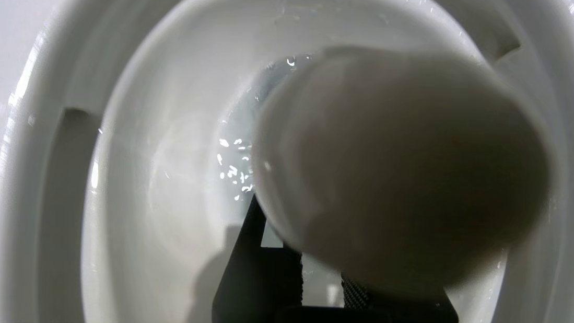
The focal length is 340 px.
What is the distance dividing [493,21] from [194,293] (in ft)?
0.935

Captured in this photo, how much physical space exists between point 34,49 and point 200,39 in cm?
10.5

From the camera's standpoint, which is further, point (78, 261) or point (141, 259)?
point (141, 259)

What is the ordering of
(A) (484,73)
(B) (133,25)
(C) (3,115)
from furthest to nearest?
(A) (484,73) > (B) (133,25) > (C) (3,115)

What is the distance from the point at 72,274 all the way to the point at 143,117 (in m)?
0.109

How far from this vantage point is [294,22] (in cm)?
26.3

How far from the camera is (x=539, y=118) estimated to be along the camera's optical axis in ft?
0.642

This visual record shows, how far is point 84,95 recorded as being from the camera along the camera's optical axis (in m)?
0.191

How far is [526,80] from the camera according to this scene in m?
0.202

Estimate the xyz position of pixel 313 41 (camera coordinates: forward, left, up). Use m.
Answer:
(0.283, -0.022, 0.100)

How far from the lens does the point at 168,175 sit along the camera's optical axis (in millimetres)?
270

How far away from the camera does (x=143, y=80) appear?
0.745ft

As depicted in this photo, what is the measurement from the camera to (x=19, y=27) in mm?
162

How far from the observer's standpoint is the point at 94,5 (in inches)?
6.69

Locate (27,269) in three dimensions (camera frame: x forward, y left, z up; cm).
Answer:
(16.4, 12.8, -5.3)

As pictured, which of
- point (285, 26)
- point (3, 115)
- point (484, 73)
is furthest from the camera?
point (285, 26)

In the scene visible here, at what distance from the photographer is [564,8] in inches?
6.69

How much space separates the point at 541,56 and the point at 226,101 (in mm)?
219

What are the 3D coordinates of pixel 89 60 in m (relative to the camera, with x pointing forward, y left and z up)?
(0.184, 0.108, 0.055)

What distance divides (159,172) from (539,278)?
0.854ft

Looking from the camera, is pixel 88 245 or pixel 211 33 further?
pixel 211 33

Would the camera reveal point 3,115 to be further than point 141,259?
No

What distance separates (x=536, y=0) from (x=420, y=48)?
7.6cm
